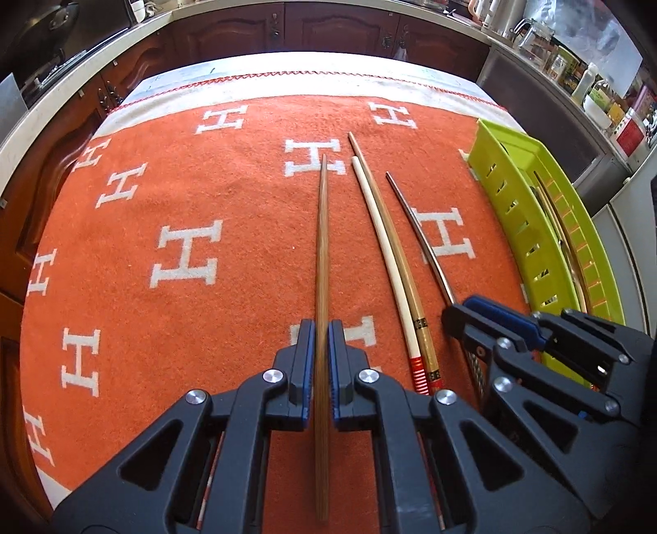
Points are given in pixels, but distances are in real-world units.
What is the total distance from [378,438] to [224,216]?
0.15 meters

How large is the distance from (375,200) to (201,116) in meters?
0.20

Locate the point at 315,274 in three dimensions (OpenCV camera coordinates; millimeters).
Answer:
(-4, 9, 144)

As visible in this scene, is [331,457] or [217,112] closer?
[331,457]

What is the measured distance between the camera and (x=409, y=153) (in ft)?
0.66

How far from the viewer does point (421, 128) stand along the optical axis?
0.22m

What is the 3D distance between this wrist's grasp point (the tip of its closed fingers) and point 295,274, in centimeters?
3.2

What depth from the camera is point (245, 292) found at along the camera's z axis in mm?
135

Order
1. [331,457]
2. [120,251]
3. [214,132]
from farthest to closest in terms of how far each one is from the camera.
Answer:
[214,132], [120,251], [331,457]

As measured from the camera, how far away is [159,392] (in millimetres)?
103

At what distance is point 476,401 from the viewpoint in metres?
0.11

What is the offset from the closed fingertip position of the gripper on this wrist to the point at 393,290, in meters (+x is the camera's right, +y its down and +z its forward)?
(0.042, -0.016, 0.011)

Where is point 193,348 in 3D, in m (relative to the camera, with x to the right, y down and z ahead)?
(-0.070, 0.049, 0.118)

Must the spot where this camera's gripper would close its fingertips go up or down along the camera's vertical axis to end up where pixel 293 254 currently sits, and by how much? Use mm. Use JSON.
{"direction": "up", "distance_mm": 37}

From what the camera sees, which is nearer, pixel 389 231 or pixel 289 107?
pixel 389 231

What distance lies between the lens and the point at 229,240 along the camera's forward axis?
0.489 ft

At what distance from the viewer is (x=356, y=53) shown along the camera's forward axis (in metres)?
0.63

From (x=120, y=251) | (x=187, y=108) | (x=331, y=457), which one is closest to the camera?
(x=331, y=457)

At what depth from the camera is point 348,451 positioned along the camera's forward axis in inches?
3.95

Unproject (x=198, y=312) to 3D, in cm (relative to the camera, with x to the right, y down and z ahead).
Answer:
(-6.9, 3.1, 12.7)

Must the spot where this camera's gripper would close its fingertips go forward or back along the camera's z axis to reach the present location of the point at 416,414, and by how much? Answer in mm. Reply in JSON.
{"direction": "back", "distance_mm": 66}

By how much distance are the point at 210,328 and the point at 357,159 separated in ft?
0.51

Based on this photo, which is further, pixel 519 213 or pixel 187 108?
pixel 187 108

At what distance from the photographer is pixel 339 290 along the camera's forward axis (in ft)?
0.46

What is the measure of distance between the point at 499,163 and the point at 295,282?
19.1 centimetres

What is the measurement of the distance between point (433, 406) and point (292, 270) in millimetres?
103

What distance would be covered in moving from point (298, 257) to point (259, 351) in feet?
0.19
